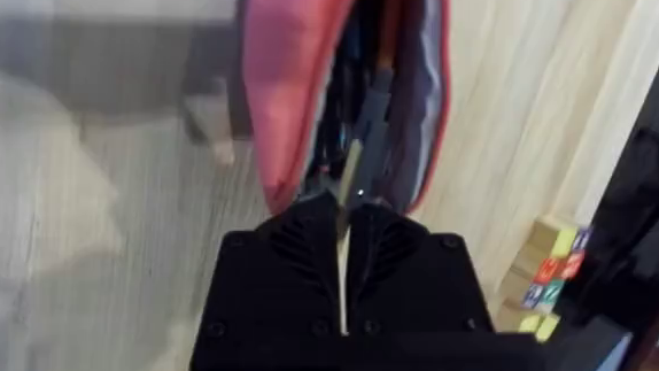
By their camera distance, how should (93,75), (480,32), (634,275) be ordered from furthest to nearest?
(634,275)
(480,32)
(93,75)

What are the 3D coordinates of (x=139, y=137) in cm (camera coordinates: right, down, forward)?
(-11.0, -2.8, 24.7)

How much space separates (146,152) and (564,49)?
1.178 feet

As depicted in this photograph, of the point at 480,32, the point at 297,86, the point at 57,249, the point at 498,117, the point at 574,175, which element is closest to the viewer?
the point at 297,86

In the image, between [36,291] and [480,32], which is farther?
[480,32]

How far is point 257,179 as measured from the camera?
28.8 centimetres

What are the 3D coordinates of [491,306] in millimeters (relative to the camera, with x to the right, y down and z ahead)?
(182, 135, 465)

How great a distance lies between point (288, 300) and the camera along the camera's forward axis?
12.5 centimetres

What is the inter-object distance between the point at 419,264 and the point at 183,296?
0.684ft

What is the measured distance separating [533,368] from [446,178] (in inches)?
10.86

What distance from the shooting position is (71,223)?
0.247m

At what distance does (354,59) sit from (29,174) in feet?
0.617

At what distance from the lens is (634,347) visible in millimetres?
1091

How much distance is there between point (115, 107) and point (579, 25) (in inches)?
15.14

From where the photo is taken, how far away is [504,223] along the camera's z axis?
0.423 metres

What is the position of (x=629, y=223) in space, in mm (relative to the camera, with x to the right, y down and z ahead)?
(1686, 213, 2308)

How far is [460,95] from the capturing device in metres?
0.340

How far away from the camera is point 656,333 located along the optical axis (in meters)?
1.026

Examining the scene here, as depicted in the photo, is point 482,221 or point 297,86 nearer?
point 297,86

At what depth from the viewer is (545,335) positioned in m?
0.488

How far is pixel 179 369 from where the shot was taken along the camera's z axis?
31.2cm

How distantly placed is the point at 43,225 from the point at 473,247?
1.160ft

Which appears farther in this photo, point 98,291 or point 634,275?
point 634,275
